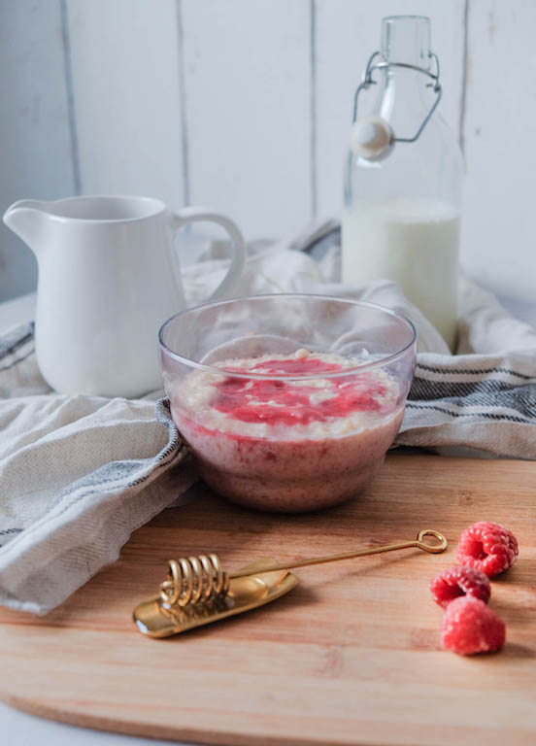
[request] How broad is the white ceramic stopper at <372, 138>? Use a full sentence.
[reply] The real width of the white ceramic stopper at <372, 138> is roughly 2.9 cm.
[request] Teleop here, how wide is the gold honey dipper at <235, 590> so I can set the jaws? Use a full sentence.
[reply] Measured across, the gold honey dipper at <235, 590> comes to 2.9 cm.
[request] real length of the glass milk bottle at <403, 179>? Use a full sentence.
[reply] Physically, the glass milk bottle at <403, 179> is about 22.1 cm in length.
[request] Report the longest visible dimension of the gold honey dipper at <235, 590>. Use a full sentence.
[reply] The longest side of the gold honey dipper at <235, 590> is approximately 14.7 cm.
[request] Tell me if the glass bowl at <287, 395> is wider than 6.1 cm.
[reply] yep
[request] How wide is the raspberry at <471, 627>, so I know how far to open the claw? Use a full sentence.
[reply] Side to side, the width of the raspberry at <471, 627> is about 2.5 cm.
[request] How wide do my fingers need to spread to hold the glass milk bottle at <403, 179>? Use a full sentence.
[reply] Side to side, the width of the glass milk bottle at <403, 179> is about 7.8 cm.
